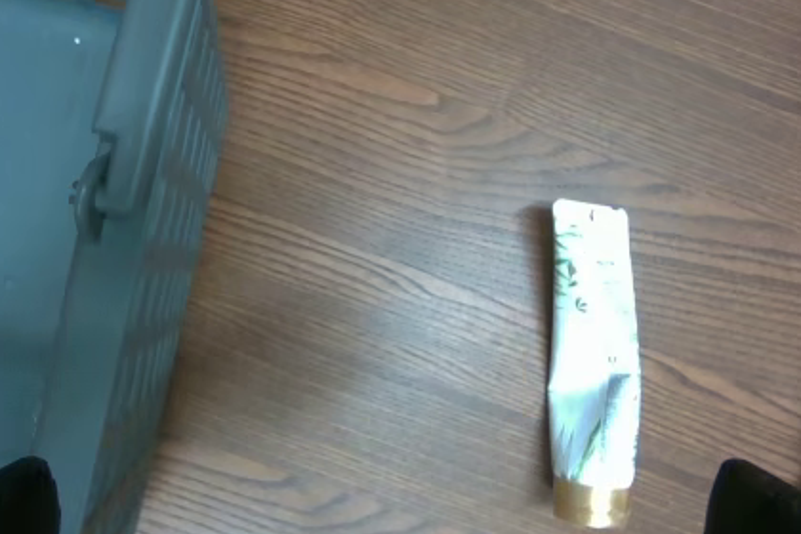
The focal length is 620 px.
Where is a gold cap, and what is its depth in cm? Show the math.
Location: (592, 508)
Endpoints: (556, 499), (627, 511)
Span in pixels = √((627 − 556)² + (511 − 499)²) = 72 px
Physical span ≈ 4.5 cm
Depth = focal length × physical span ÷ span in pixels = 620 × 4.5 ÷ 72 = 38.8 cm
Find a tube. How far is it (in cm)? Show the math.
Location: (595, 355)
Endpoints: (594, 205), (594, 527)
Span in pixels = 527 − 205 = 322 px
Physical span ≈ 21.1 cm
Depth = focal length × physical span ÷ span in pixels = 620 × 21.1 ÷ 322 = 40.6 cm
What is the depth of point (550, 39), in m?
0.446
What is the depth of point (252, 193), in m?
0.428
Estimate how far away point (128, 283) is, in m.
0.155
